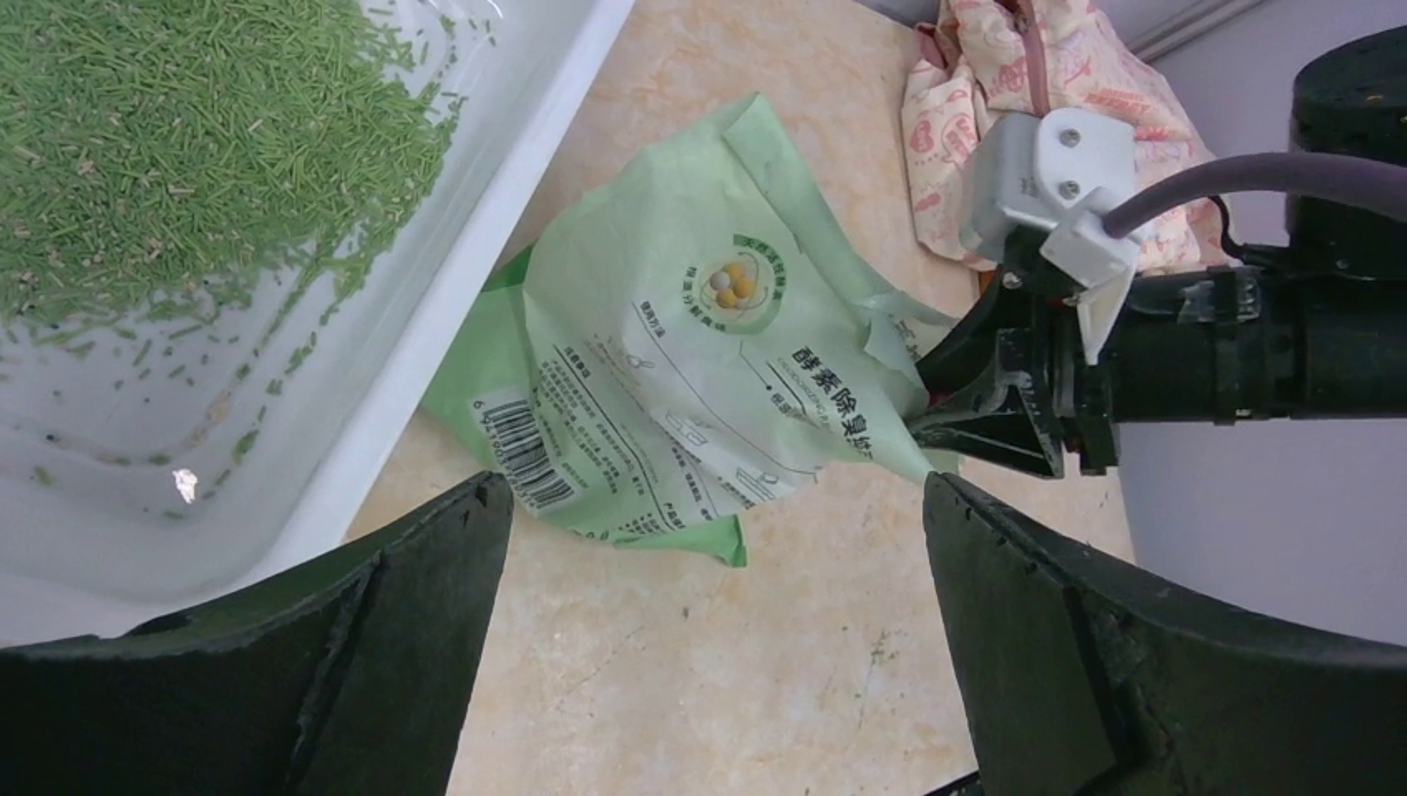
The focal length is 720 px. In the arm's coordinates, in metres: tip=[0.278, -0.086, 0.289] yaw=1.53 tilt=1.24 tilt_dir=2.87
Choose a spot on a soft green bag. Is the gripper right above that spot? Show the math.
Soft green bag: pixel (686, 349)
Where the gripper would land: (426, 567)
Offset right in the image ≈ 0.064 m
Offset up in the image ≈ 0.085 m
Image right, in the arm's axes = (cos(yaw), sin(yaw)) = (cos(1.53), sin(1.53)) = (0.041, 0.999)
Image up, in the arm's axes = (-sin(yaw), cos(yaw)) = (-0.999, 0.041)
Move = offset right × image right + offset up × image up = 0.064 × (0.041, 0.999) + 0.085 × (-0.999, 0.041) = (-0.082, 0.067) m
Target = tip + move = (0.278, -0.086) + (-0.082, 0.067) = (0.196, -0.019) m
Length of the move = √((-0.082)² + 0.067²) = 0.106 m
Lined up (within 0.02 m)? 0.106 ≥ 0.02, so no
